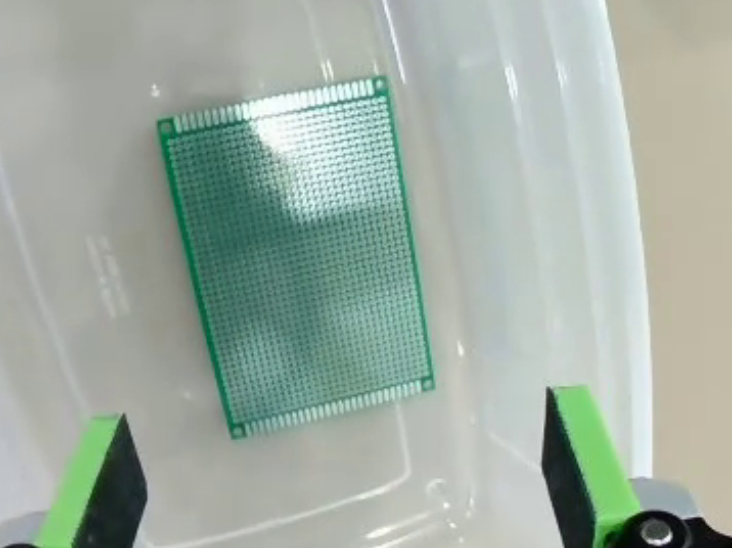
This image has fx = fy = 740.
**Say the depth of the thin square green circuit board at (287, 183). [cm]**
The camera sees the thin square green circuit board at (287, 183) at a depth of 25.5 centimetres.

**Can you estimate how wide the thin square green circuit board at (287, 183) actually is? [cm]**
The true width of the thin square green circuit board at (287, 183) is 7.9 centimetres.

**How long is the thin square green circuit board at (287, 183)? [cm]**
At full length, the thin square green circuit board at (287, 183) measures close to 11.8 centimetres.

